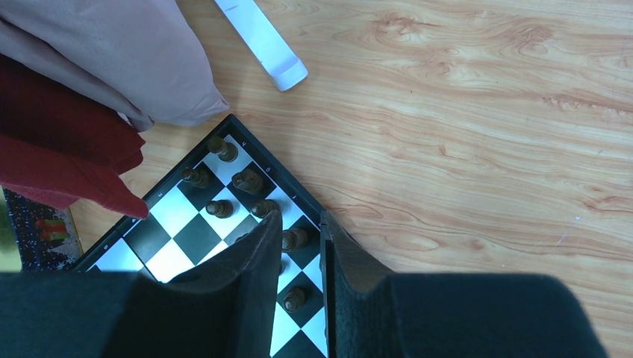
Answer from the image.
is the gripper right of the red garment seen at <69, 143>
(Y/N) Y
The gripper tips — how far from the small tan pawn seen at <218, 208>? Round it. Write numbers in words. twelve centimetres
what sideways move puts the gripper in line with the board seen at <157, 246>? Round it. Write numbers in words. left: thirteen centimetres
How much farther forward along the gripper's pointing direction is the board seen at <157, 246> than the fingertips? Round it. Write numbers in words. five centimetres
